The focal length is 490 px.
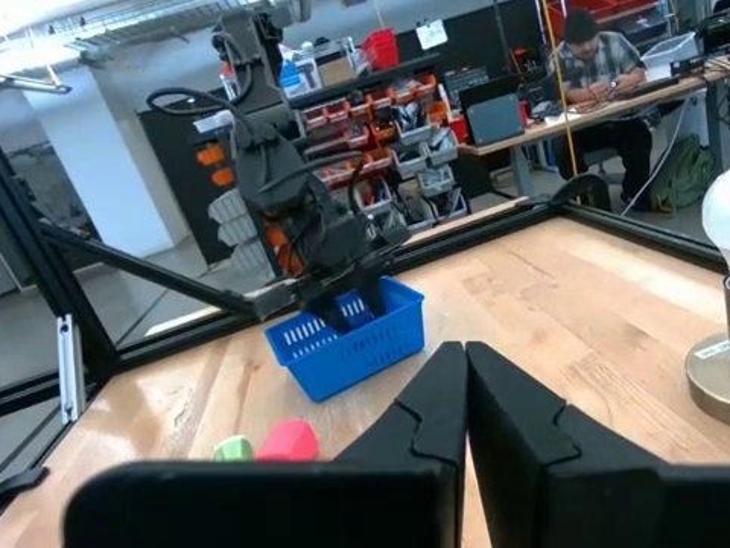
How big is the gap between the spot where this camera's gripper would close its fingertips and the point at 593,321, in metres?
0.387

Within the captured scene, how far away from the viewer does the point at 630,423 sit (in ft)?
1.026

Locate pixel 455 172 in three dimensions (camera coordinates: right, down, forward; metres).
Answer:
(0.419, -0.464, 2.240)

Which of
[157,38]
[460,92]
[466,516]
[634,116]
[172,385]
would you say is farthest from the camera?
[157,38]

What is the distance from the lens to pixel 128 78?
178.99 inches

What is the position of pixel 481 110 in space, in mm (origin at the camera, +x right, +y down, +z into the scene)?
(520, -727, 2154)

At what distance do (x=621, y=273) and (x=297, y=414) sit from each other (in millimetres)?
369

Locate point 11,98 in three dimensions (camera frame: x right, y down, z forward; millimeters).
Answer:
(-3065, -1533, 4619)

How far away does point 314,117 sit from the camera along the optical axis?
218.6 centimetres

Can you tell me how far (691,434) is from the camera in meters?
0.286

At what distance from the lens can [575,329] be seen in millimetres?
440

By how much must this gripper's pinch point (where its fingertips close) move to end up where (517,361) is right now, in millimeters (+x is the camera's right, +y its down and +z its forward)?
(115, 59, 319)

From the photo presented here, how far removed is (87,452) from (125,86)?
4.756 m

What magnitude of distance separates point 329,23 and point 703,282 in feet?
13.796

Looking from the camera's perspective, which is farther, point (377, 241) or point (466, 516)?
point (377, 241)

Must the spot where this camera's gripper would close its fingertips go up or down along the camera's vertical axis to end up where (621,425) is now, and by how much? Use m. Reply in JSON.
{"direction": "down", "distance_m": 0.083}

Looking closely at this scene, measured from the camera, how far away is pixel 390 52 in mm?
2144

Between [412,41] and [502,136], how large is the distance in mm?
1893

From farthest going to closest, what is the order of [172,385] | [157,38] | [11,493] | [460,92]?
[157,38], [460,92], [172,385], [11,493]

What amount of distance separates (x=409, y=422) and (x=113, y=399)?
70.6cm

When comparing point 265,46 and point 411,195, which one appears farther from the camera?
point 411,195

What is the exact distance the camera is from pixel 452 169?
2.242m

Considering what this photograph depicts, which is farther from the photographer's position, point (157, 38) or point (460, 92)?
point (157, 38)

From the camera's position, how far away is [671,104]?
2516mm

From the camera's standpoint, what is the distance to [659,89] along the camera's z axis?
223.9 centimetres

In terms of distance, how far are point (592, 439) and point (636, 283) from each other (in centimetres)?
48.3

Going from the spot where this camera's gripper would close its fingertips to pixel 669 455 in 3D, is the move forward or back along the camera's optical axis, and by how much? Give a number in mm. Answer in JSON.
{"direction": "forward", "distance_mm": 171}
